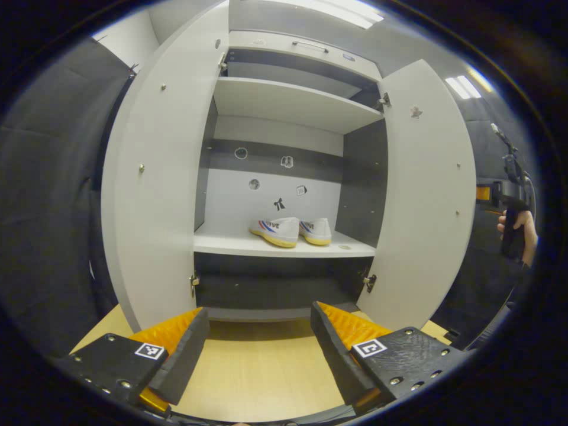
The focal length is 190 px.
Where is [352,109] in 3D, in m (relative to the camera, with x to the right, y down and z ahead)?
(0.224, -0.357, 0.477)

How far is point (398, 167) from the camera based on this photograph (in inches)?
17.17

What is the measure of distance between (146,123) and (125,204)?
82 mm

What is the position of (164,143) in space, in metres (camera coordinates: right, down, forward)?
(-0.128, -0.089, 0.165)

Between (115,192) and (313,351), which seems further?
(313,351)

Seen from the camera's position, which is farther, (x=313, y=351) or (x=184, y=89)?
(x=313, y=351)

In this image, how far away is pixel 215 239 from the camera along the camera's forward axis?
45.0cm

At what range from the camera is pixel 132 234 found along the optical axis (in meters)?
0.12

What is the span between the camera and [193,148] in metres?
0.29

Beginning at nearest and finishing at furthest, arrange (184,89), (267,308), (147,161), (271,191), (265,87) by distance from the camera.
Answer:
(147,161) → (184,89) → (265,87) → (267,308) → (271,191)

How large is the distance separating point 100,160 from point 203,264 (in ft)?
2.63

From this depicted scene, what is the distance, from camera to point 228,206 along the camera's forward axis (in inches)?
25.58

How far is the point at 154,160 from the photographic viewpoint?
0.15 metres

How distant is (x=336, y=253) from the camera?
47.6 cm

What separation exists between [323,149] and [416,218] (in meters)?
0.48

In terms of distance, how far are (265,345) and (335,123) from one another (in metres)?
0.90

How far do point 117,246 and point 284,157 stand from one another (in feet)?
2.15

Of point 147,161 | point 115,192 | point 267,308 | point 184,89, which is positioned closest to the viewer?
point 115,192

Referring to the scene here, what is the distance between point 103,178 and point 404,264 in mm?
562

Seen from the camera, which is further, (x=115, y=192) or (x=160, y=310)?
(x=160, y=310)

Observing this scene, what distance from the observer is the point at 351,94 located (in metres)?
0.59

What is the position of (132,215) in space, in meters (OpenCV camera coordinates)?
(-0.123, 0.001, 0.119)

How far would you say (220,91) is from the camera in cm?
41.6
